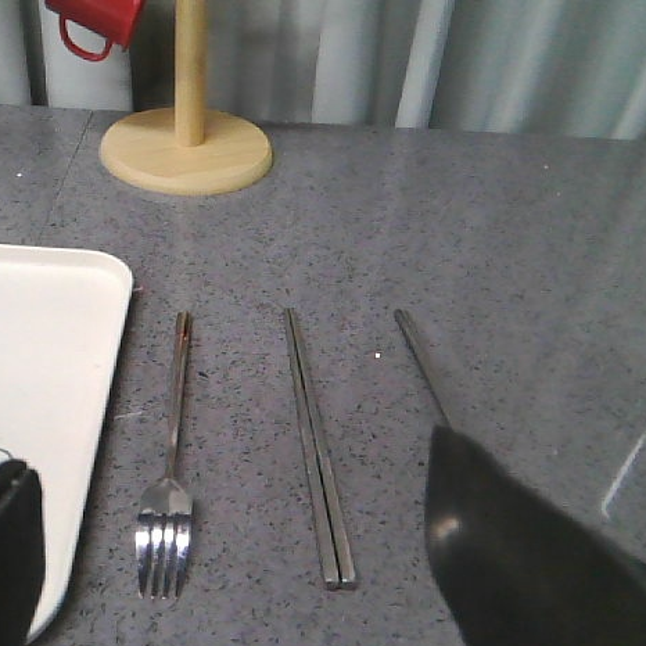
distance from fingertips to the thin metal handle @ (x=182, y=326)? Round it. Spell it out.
thirty centimetres

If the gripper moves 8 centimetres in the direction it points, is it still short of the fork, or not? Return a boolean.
true

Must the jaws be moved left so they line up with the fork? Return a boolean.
true

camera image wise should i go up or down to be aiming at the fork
down

